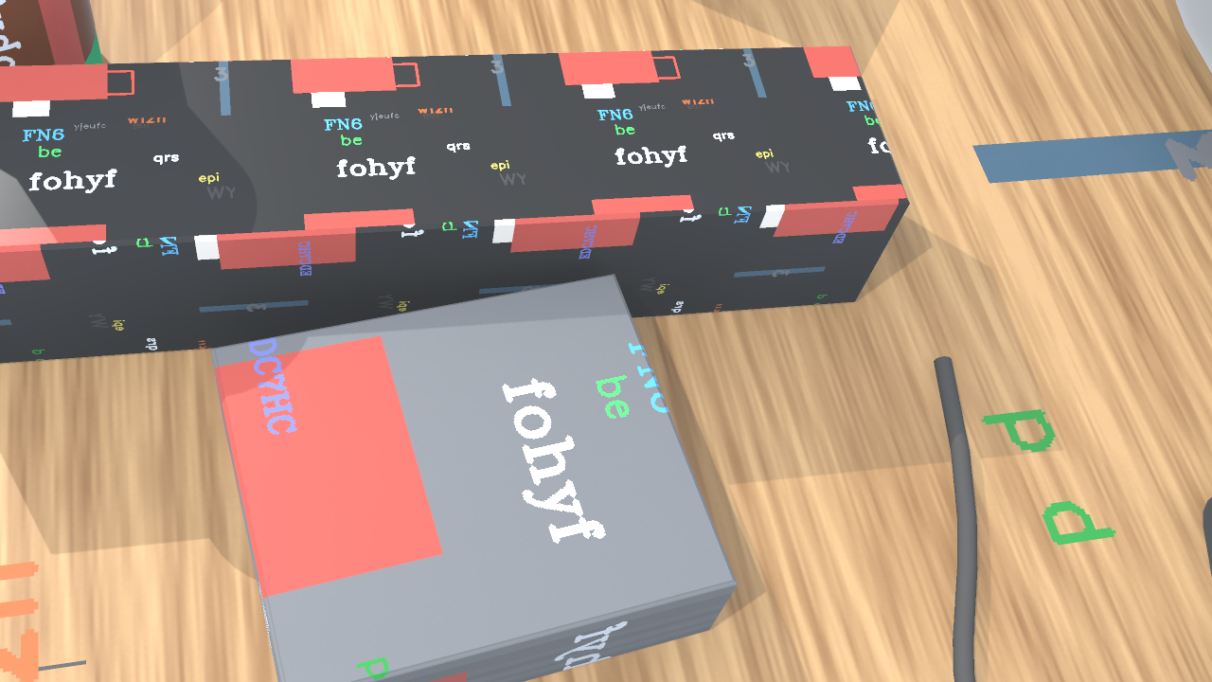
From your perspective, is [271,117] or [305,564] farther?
[271,117]

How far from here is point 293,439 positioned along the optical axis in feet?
0.783

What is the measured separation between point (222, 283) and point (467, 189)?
0.164 feet

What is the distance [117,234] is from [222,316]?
31 millimetres

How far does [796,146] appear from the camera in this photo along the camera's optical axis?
0.912 feet

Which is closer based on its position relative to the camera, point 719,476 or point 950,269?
point 719,476

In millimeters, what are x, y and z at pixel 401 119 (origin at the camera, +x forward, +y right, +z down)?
(265, -41, -44)

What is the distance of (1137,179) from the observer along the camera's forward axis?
0.343m

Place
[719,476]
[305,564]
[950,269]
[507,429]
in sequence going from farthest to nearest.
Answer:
[950,269] → [719,476] → [507,429] → [305,564]

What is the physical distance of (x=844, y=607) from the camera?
0.870 ft

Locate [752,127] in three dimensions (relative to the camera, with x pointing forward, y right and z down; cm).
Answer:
(27.9, 3.1, -4.5)

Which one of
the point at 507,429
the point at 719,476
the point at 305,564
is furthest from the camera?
the point at 719,476

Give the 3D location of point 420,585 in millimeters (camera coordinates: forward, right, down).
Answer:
(228, -32, 42)

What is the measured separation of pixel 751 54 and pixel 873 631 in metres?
0.125

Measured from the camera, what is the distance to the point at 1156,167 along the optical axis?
1.136 feet

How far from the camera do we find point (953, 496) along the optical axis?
28.3cm

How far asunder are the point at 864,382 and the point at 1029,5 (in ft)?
0.470

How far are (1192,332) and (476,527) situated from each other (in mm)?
186

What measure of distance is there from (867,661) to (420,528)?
9.3 centimetres

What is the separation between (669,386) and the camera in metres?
0.287

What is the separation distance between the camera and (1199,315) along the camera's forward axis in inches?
12.64

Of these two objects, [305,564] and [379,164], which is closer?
[305,564]

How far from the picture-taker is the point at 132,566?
0.810 ft
